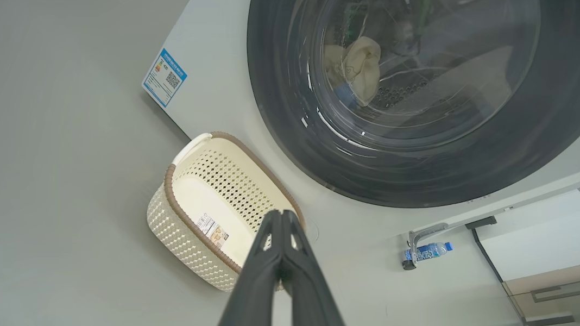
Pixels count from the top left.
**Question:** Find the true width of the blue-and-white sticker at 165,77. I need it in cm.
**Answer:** It's about 6.9 cm across.

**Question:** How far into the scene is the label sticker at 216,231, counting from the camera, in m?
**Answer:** Somewhere near 0.566 m.

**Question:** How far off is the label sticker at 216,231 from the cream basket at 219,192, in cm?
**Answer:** ~9.1 cm

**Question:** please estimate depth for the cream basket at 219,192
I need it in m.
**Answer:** It's about 0.606 m away.

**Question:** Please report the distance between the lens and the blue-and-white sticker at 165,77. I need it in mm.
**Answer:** That's 534 mm.

